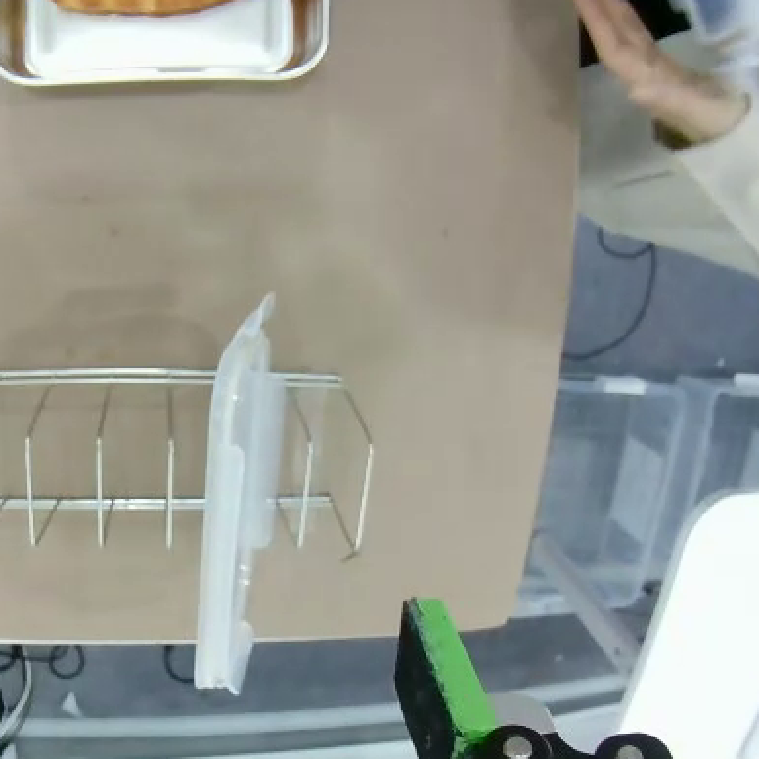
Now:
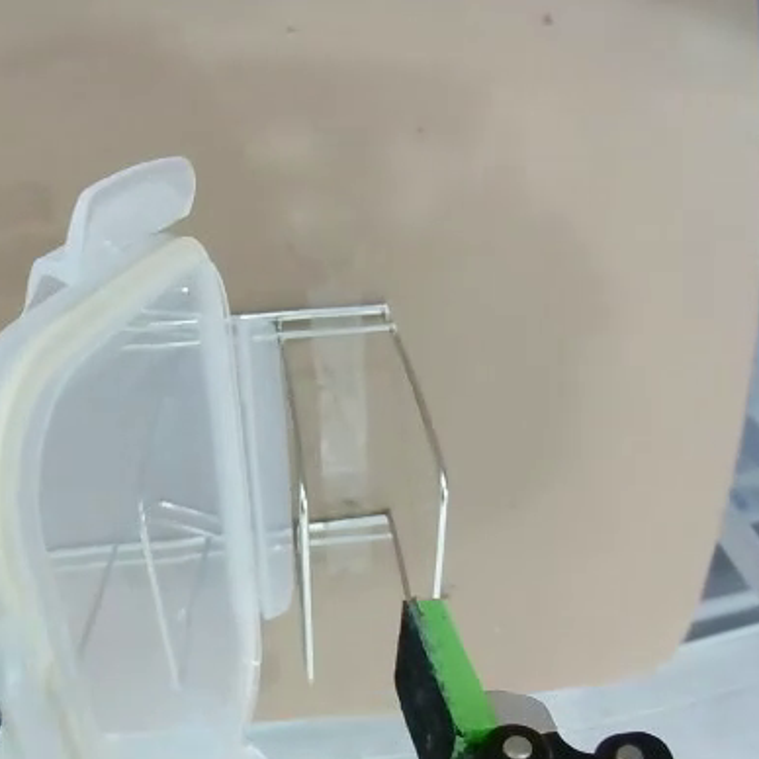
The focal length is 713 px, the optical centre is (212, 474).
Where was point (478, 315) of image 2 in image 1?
[388, 386]
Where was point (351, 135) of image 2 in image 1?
[335, 286]
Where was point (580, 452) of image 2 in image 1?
[441, 470]
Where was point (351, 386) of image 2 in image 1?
[317, 418]
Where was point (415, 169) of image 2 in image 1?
[365, 306]
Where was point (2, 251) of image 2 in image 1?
[141, 317]
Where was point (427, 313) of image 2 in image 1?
[362, 383]
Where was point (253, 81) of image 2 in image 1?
[291, 251]
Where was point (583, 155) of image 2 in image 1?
[454, 306]
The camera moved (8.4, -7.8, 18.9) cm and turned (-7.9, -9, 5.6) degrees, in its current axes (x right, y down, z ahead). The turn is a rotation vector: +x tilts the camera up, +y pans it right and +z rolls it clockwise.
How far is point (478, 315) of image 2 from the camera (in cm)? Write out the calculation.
Match in image 1: (388, 386)
Lens distortion: too large to triangulate
Depth by eye ≈ 23.4 cm
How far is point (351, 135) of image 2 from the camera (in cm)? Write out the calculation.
Match in image 1: (335, 286)
Lens distortion: too large to triangulate
Depth by eye ≈ 20.7 cm
